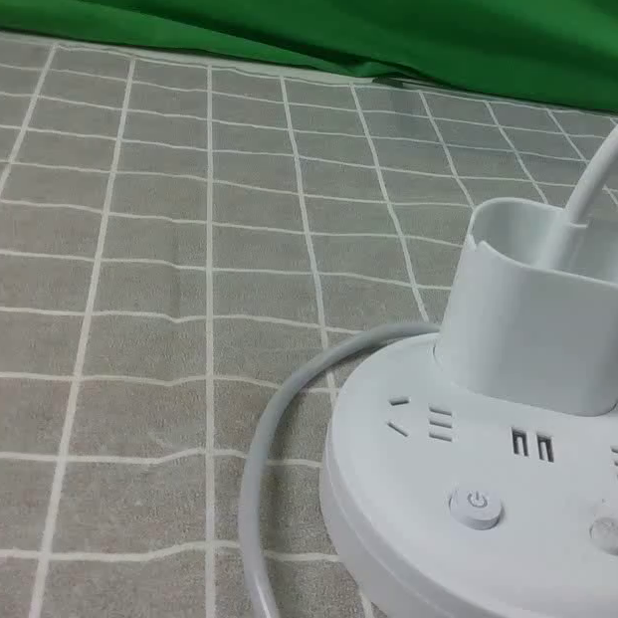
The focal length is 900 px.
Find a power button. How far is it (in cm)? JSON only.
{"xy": [476, 508], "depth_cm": 27.1}
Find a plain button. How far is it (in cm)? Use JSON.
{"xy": [609, 532], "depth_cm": 27.5}
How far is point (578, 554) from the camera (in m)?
0.266
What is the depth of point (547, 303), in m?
0.297
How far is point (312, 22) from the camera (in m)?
0.640
